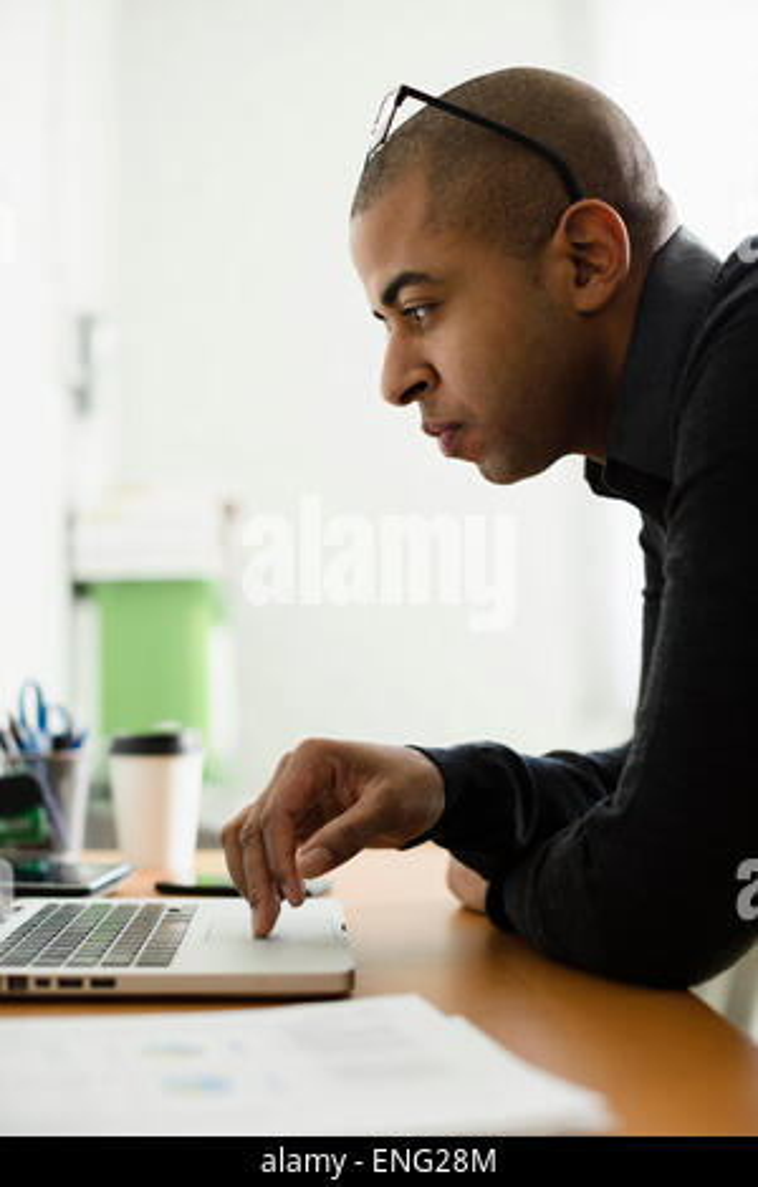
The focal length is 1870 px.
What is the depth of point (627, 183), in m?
1.43
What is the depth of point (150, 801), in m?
1.63
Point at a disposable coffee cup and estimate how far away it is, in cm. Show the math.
Position in the image: (157, 799)
Opposite edges: (155, 733), (162, 870)
Size in the image = sqrt((162 - 155)^2 + (870 - 733)^2) = 137 px
Physical size ≈ 11.9 cm
Distance from the camera = focal length * physical size / size in the image = 1870 * 11.9 / 137 = 162.4 cm
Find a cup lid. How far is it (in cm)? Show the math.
Position in the image: (157, 743)
Opposite edges: (109, 746), (200, 741)
Size in the image = sqrt((200 - 109)^2 + (746 - 741)^2) = 91 px
Physical size ≈ 7.9 cm
Distance from the camera = focal length * physical size / size in the image = 1870 * 7.9 / 91 = 162.3 cm
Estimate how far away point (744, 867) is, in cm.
119.1
